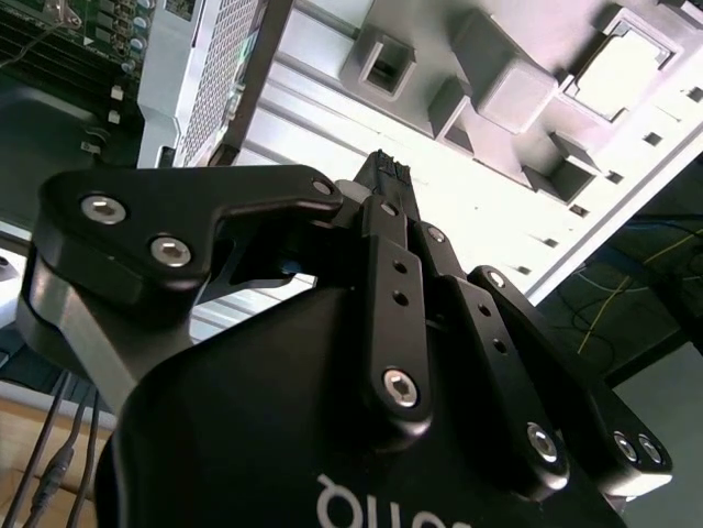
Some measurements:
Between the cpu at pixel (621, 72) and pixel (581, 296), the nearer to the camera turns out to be the cpu at pixel (621, 72).
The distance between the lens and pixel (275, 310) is 8.3 centimetres.
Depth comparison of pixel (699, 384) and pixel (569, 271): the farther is pixel (699, 384).
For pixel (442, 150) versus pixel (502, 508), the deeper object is pixel (442, 150).
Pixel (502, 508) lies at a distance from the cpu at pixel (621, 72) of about 33.4 centimetres.
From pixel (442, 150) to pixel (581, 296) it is 139.8 centimetres.
